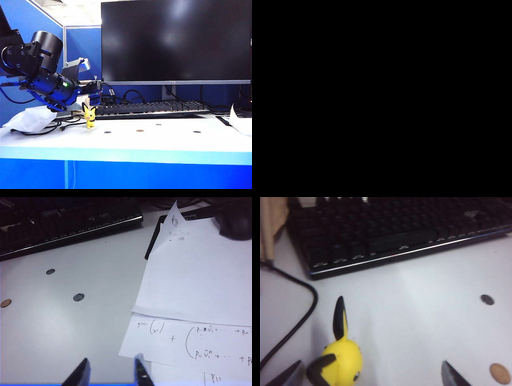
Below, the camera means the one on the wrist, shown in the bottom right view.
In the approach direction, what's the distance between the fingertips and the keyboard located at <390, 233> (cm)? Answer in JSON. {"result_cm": 19}
